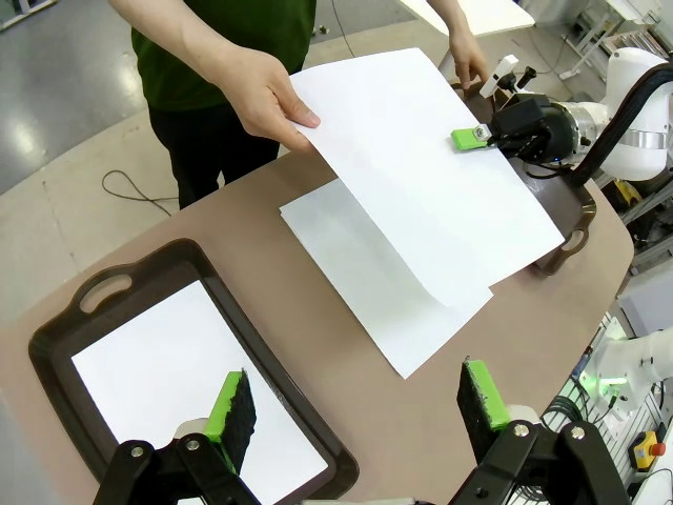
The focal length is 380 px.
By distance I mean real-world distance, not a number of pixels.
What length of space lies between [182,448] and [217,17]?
22.25 inches

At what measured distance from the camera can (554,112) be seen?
0.390 metres

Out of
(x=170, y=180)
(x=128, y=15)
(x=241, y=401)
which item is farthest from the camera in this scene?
(x=170, y=180)

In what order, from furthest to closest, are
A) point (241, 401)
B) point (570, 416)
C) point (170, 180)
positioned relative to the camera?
point (170, 180) → point (570, 416) → point (241, 401)

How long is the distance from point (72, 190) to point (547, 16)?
4181 mm

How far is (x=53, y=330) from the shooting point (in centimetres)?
40.1

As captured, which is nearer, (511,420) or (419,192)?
(511,420)

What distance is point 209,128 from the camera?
2.367ft

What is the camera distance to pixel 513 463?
0.079 metres

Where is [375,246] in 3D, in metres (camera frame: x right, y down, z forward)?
(0.061, -0.014, 0.567)

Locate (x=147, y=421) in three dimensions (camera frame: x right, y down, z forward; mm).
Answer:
(-235, 207, 405)

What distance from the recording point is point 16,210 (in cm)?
127.0

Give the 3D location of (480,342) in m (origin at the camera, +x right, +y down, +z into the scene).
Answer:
(0.224, 0.133, 0.549)

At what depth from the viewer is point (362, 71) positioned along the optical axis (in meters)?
0.400

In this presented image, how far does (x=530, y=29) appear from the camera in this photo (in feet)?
8.938

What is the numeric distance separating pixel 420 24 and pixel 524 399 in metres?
2.561

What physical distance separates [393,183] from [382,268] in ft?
0.712

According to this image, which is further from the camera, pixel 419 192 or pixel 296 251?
pixel 296 251

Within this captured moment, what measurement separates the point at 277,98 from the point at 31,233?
1.553 m

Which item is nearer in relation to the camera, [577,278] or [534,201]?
[534,201]

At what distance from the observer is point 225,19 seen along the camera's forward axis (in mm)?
472

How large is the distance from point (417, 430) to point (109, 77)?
2102 millimetres

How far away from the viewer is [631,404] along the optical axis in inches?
26.51
